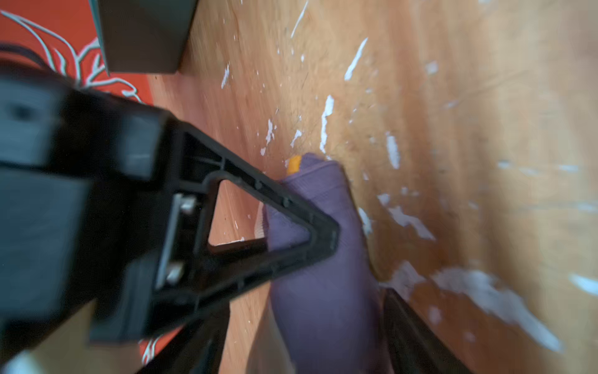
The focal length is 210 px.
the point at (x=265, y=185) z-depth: 90 millimeters
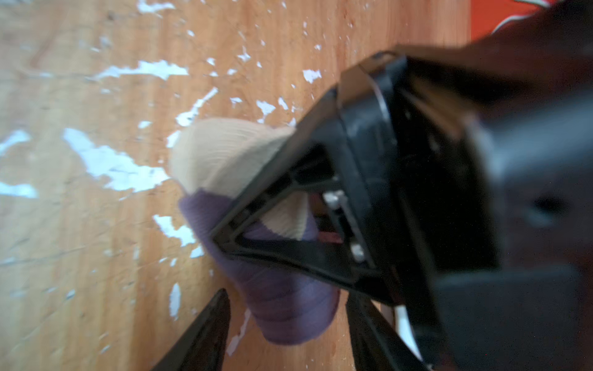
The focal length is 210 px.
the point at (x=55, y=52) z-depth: 81 millimeters
